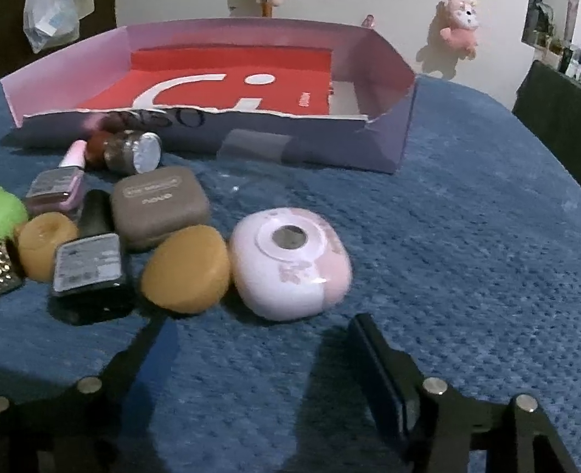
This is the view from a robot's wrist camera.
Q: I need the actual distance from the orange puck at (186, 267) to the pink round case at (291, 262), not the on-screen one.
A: I get 3.8 cm.
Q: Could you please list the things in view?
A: Small round and squarish containers, an open box, gripper fingers
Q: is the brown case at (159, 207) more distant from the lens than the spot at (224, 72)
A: no
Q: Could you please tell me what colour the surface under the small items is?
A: The surface is dark blue.
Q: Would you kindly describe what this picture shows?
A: A group of small rounded and squarish items sits on a blue surface in front of an open purplish box with a red interior, with dark gripper fingers at the bottom edge.
